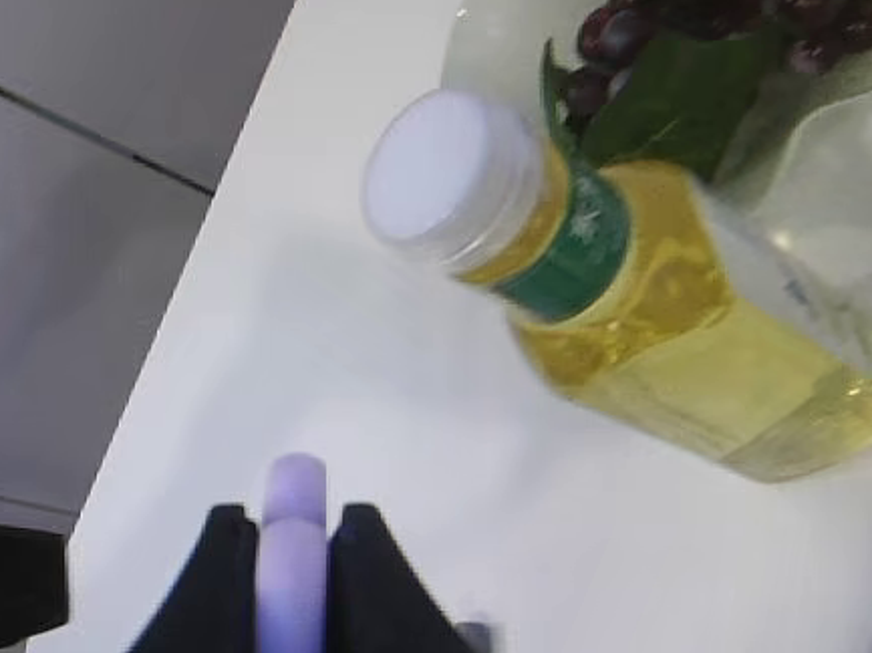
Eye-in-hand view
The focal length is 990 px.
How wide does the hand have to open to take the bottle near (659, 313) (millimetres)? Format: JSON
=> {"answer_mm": 66}
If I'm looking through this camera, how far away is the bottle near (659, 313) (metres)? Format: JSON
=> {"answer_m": 0.26}
